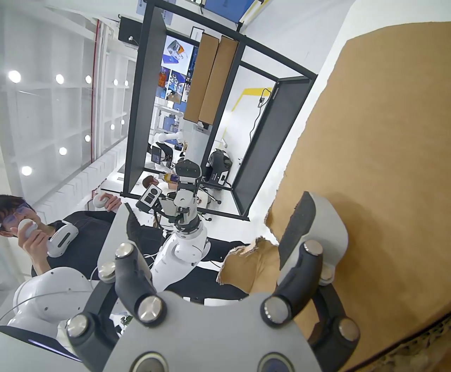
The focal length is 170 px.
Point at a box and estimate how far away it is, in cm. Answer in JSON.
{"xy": [209, 43], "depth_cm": 60.6}
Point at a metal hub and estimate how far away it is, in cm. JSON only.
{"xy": [77, 326], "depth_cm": 6.4}
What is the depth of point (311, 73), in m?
0.679
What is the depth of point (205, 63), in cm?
63.6
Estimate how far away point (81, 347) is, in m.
0.061
